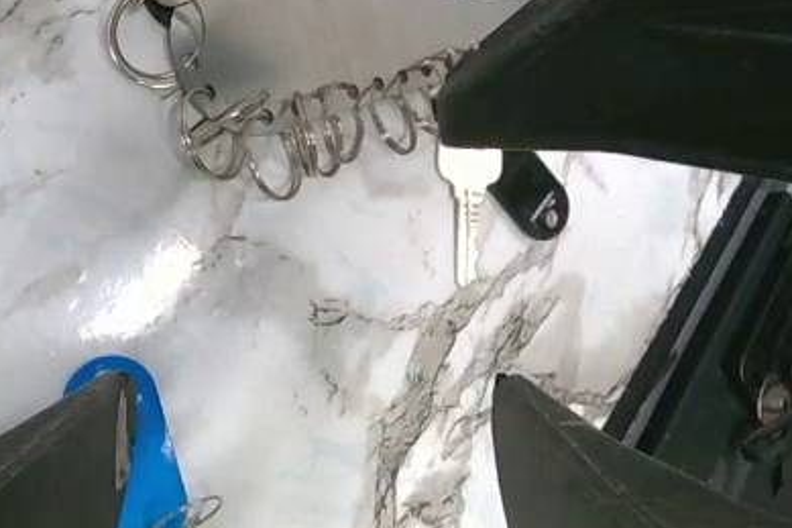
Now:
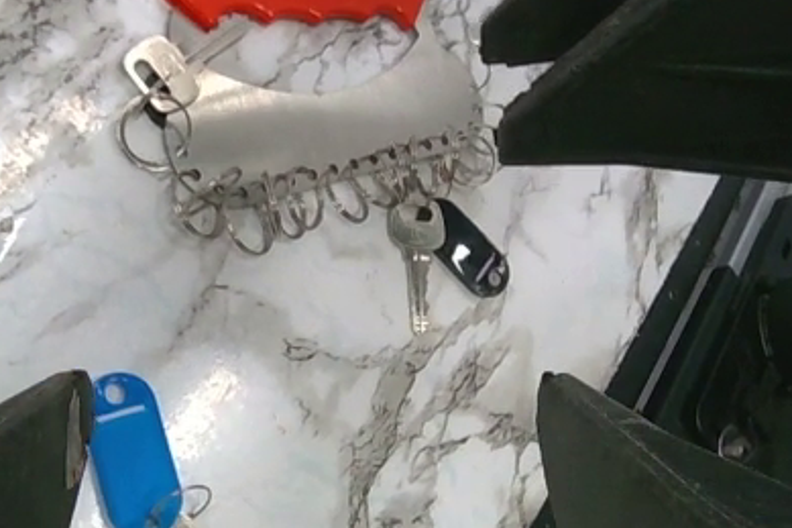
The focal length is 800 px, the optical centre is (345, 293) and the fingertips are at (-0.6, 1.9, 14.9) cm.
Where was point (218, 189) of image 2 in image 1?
[236, 113]
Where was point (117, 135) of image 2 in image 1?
[106, 38]
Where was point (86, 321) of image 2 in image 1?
[68, 289]
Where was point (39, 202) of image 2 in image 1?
[3, 132]
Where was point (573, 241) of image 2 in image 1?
[635, 168]
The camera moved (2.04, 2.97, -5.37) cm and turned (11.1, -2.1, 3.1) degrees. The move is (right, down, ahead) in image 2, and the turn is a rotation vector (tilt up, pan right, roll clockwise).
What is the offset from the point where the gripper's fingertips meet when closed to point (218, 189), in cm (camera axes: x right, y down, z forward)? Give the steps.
Same point in image 1: (236, 113)
Lens distortion: small
Corrected for the turn = (236, 113) rotated by (-11.1, 2.1, -3.1) degrees = (263, 276)
Parallax in y = 276 - 189 = 87 px
Pixels from centre = 276 - 293 = -17 px
Depth = (focal length * move down - pixels from centre * move ahead) / parallax = (800 * 2.97 - (-17) * (-5.37)) / 87 = (2376 - 91.29) / 87 = 2284.71 / 87 = 26.3 cm
Right of the camera = (x - centre x) * depth / focal length = (218 - 345) * 26.3 / 800 = -4.2 cm
Down from the camera = (y - centre y) * depth / focal length = (189 - 293) * 26.3 / 800 = -3.4 cm
From the fingertips = (right, down, depth) - fingertips = (-4.2, -3.4, 26.3) - (-0.6, 1.9, 14.9) = (-3.6, -5.3, 11.4) cm
Would the fingertips close on that exact spot? no
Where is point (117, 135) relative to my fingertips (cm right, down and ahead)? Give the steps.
Same point in image 1: (106, 38)
Lens distortion: small
Corrected for the turn = (106, 38) rotated by (-11.1, 2.1, -3.1) degrees = (138, 214)
Parallax in y = 214 - 135 = 79 px
Pixels from centre = 214 - 293 = -79 px
Depth = (focal length * move down - pixels from centre * move ahead) / parallax = (800 * 2.97 - (-79) * (-5.37)) / 79 = (2376 - 424.23) / 79 = 1951.77 / 79 = 24.7 cm
Right of the camera = (x - centre x) * depth / focal length = (117 - 345) * 24.7 / 800 = -7.0 cm
Down from the camera = (y - centre y) * depth / focal length = (135 - 293) * 24.7 / 800 = -4.9 cm
From the fingertips = (right, down, depth) - fingertips = (-7.0, -4.9, 24.7) - (-0.6, 1.9, 14.9) = (-6.4, -6.8, 9.8) cm
Would the fingertips close on that exact spot? no
